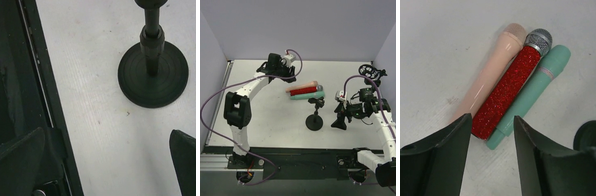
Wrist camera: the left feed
<question>How far is the black rail at <0, 77> laterally from where the fingertips are?</question>
<answer>Roughly 0.202m to the left for the black rail at <0, 77>.</answer>
<question>I need the approach-axis distance from the fingertips to the black rail at <0, 77>.</question>
<answer>That'd be 0.212m.</answer>
